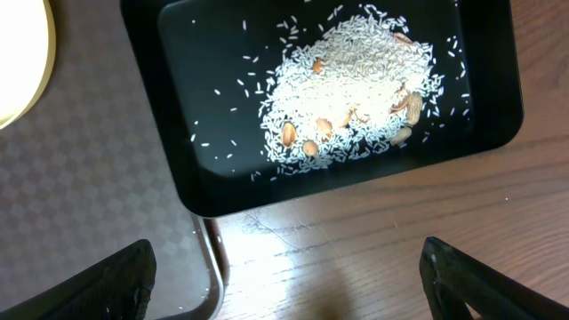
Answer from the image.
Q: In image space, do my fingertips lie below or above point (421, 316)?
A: above
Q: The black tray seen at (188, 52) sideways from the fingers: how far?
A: 8.0 centimetres left
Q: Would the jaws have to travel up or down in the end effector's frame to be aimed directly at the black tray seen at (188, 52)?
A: up
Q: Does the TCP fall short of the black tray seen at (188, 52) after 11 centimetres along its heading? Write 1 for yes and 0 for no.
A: 1
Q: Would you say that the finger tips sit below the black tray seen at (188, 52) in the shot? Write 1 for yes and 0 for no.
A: 1
